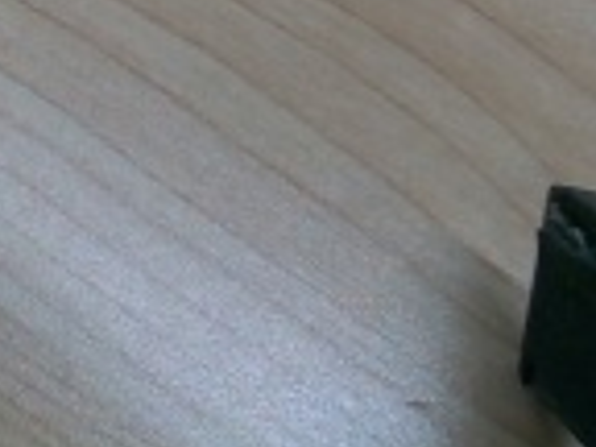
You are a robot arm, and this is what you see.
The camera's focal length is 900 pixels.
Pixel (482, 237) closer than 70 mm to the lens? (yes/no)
No

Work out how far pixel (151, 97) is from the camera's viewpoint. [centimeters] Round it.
The distance from the camera to pixel (151, 97) is 12 cm.

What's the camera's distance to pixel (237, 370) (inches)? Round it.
The distance from the camera to pixel (237, 370) is 4 in.

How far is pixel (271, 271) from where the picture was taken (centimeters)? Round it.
Pixel (271, 271) has a depth from the camera of 11 cm.

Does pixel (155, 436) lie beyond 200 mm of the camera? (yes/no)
No

